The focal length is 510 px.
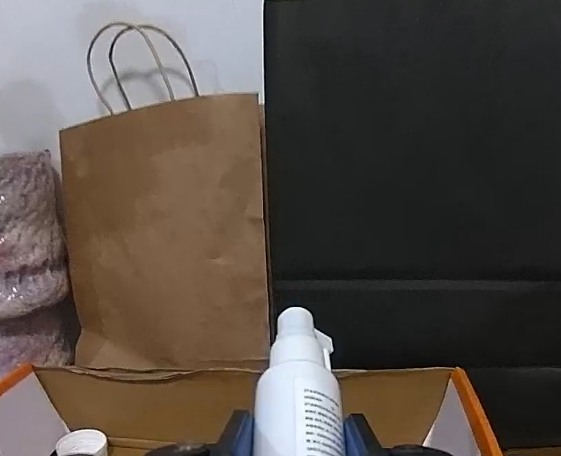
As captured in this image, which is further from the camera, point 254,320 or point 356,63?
point 254,320

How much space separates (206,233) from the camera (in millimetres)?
416

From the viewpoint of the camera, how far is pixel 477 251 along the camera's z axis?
0.33m

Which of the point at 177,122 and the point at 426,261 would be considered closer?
the point at 426,261

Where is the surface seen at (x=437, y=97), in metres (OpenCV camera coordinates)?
(0.102, -0.089, 0.323)

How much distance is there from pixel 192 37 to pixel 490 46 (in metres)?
0.28

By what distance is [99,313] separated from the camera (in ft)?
1.53

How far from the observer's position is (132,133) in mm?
436

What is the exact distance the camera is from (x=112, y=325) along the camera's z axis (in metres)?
0.46

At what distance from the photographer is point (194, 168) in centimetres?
41.8

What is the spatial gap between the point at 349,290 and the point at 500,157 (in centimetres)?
13.8

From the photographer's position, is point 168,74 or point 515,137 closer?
point 515,137

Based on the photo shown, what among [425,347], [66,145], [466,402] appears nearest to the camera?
[466,402]

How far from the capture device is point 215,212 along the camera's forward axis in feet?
1.36

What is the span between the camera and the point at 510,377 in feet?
1.08

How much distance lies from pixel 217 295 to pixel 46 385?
0.16 metres

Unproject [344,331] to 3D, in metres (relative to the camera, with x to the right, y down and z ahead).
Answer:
(0.045, 0.072, 0.354)

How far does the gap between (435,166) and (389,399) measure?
16.1 cm

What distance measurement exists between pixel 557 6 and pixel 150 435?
0.44 m

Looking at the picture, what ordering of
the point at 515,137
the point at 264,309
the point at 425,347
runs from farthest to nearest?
the point at 264,309
the point at 425,347
the point at 515,137

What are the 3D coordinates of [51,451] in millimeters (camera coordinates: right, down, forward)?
(-185, 170, 350)

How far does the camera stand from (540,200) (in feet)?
1.02

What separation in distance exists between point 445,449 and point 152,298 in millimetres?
269
